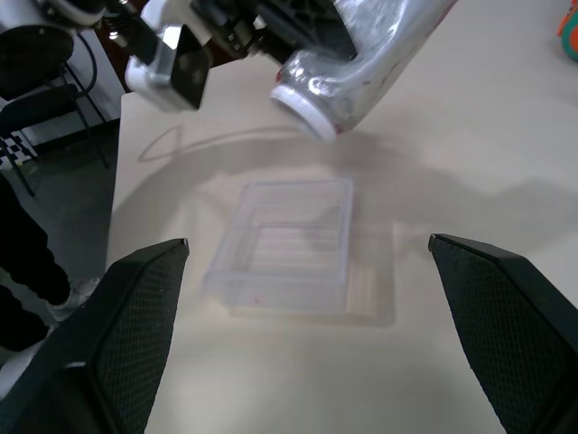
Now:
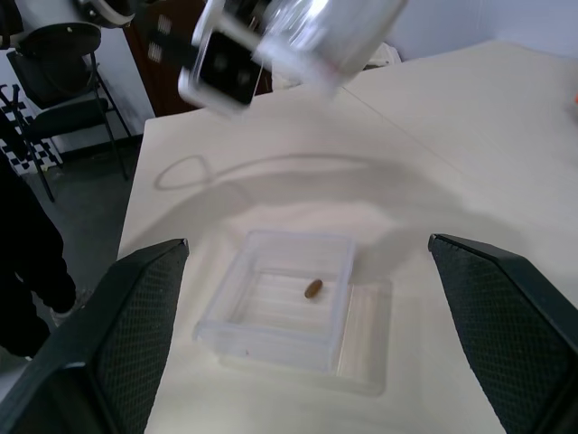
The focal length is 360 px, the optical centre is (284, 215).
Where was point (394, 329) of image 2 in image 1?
[398, 264]
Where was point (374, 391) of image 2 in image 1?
[385, 321]
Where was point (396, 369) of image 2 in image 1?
[404, 299]
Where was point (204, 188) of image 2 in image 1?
[192, 154]
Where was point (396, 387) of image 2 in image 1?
[406, 315]
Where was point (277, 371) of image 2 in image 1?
[288, 314]
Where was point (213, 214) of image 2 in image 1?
[205, 178]
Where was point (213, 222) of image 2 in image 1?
[206, 186]
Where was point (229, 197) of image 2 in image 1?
[219, 160]
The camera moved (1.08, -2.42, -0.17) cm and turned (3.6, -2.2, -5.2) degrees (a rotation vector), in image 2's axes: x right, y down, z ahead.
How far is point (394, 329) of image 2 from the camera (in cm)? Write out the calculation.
Match in image 1: (398, 264)
Lens distortion: small
Corrected for the turn = (398, 264) rotated by (-3.6, 2.2, 5.2) degrees = (409, 299)
Parallax in y = 299 - 329 = -30 px
Pixels from centre = 299 - 215 = 84 px
Depth = (focal length * move down - pixels from centre * move ahead) / parallax = (360 * (-2.42) - 84 * (-0.17)) / (-30) = (-871.2 - (-14.28)) / (-30) = -856.92 / (-30) = 28.6 cm
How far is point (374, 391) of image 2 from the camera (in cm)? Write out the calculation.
Match in image 1: (385, 321)
Lens distortion: small
Corrected for the turn = (385, 321) rotated by (-3.6, 2.2, 5.2) degrees = (391, 357)
Parallax in y = 357 - 391 = -34 px
Pixels from centre = 357 - 215 = 142 px
Depth = (focal length * move down - pixels from centre * move ahead) / parallax = (360 * (-2.42) - 142 * (-0.17)) / (-34) = (-871.2 - (-24.14)) / (-34) = -847.06 / (-34) = 24.9 cm
